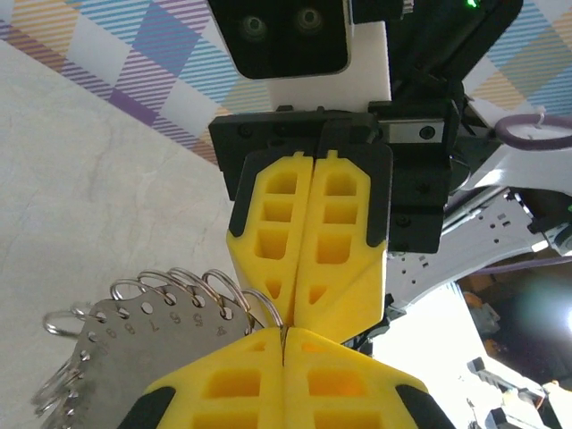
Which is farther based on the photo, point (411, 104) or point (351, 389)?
point (411, 104)

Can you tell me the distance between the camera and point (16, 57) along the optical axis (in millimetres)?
524

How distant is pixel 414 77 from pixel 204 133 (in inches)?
22.58

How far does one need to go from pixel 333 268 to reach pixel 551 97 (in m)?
0.748

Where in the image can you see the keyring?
[215,275]

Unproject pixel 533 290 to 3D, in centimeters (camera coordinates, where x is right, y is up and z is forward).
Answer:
(171.7, -51.2, 236.4)

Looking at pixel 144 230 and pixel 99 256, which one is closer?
pixel 99 256

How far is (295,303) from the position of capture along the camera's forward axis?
0.097 metres

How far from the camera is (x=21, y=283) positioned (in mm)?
353

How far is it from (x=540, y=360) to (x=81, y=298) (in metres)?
2.564

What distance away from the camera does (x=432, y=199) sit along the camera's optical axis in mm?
152

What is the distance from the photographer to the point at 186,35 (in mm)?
582

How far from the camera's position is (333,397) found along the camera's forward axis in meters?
0.060

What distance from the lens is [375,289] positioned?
103 millimetres

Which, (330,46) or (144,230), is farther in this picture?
(144,230)

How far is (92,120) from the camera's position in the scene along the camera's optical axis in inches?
21.46

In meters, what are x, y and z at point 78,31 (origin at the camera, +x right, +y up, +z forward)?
(-0.341, 0.309, 0.584)

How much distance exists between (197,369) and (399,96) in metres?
0.177
